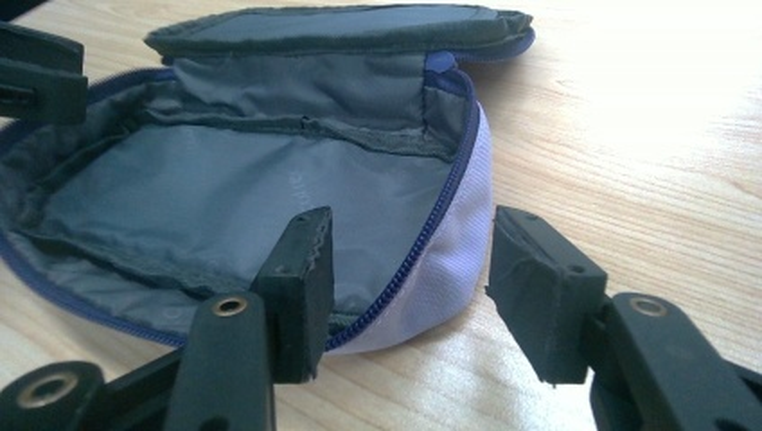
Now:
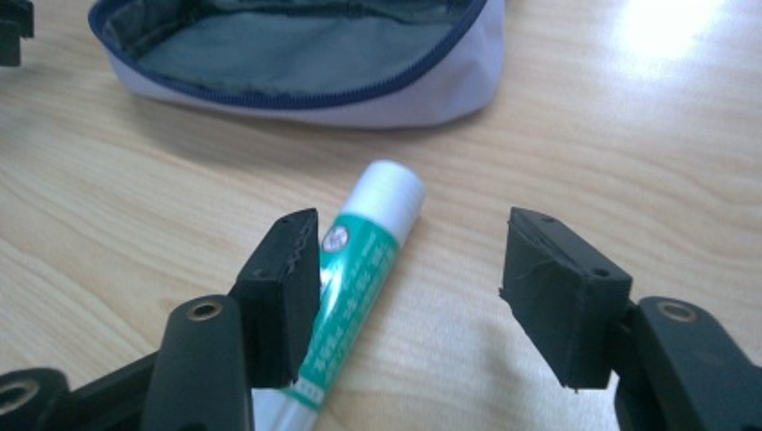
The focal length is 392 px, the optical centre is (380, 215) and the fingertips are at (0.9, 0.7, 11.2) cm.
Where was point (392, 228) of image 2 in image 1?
out of view
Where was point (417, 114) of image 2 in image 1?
[374, 339]
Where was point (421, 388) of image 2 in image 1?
out of view
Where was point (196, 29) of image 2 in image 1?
[126, 150]
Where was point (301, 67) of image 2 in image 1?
[239, 220]
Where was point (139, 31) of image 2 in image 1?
[50, 161]
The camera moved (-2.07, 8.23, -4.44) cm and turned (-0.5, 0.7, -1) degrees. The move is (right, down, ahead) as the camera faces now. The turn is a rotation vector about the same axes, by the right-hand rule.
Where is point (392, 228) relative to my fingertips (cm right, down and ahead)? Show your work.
Same point in image 1: out of view, so can't triangulate
Depth by eye ≈ 13.5 cm
Right of the camera = (x - centre x) · depth / focal length = (392 - 380) · 13.5 / 392 = 0.4 cm
Down from the camera = (y - centre y) · depth / focal length = (228 - 215) · 13.5 / 392 = 0.4 cm
Offset = (right, down, depth) - fingertips = (0.4, 0.4, 13.5) - (0.9, 0.7, 11.2) = (-0.5, -0.3, 2.3) cm
Between the fingers? no
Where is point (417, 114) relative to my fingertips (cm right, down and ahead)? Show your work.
Same point in image 1: (374, 339)
Lens distortion: small
With the camera's turn undone = (374, 339) rotated by (0.5, -0.7, 1) degrees = (367, 335)
Shift in y = 335 - 114 = 221 px
Pixels from centre = 335 - 215 = 120 px
Depth = (focal length · move down - pixels from centre · move ahead) / shift = (392 · 8.23 - 120 · (-4.44)) / 221 = (3226.16 - (-532.8)) / 221 = 3758.96 / 221 = 17.0 cm
Right of the camera = (x - centre x) · depth / focal length = (417 - 380) · 17.0 / 392 = 1.6 cm
Down from the camera = (y - centre y) · depth / focal length = (114 - 215) · 17.0 / 392 = -4.4 cm
Offset = (right, down, depth) - fingertips = (1.6, -4.4, 17.0) - (0.9, 0.7, 11.2) = (0.7, -5.1, 5.8) cm
Between the fingers? no
